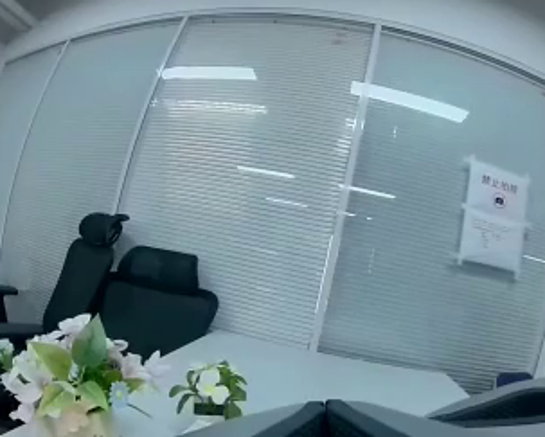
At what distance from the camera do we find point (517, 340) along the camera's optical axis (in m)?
0.842

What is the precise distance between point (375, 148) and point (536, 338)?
1.201 m

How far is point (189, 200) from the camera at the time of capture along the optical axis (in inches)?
51.50

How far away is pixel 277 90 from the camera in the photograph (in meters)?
1.344

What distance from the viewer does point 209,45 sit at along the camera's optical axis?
4.996 ft

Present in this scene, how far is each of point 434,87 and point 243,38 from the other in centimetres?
105.8

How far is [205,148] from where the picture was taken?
1354mm

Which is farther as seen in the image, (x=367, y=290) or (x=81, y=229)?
(x=81, y=229)

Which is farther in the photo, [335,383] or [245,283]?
[245,283]

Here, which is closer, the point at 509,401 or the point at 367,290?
the point at 509,401

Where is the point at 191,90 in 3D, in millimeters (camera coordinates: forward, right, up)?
(1464, -445, 696)

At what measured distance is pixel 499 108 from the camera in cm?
108.8

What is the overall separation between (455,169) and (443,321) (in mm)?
691

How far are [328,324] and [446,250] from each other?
2.006 ft

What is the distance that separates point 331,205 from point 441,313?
2.206 ft

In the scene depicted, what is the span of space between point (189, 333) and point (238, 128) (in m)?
0.954

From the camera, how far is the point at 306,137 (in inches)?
49.28

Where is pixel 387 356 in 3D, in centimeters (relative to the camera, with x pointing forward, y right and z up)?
(96.9, 47.6, -57.7)

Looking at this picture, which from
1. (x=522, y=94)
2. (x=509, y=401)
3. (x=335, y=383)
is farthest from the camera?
(x=522, y=94)

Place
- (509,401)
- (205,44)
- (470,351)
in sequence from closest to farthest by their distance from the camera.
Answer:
(509,401) → (470,351) → (205,44)

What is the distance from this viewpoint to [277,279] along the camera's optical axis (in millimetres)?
1133

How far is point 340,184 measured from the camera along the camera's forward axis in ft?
3.836

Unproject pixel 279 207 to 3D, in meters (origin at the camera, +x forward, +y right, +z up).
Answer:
(1.203, 0.030, 0.048)
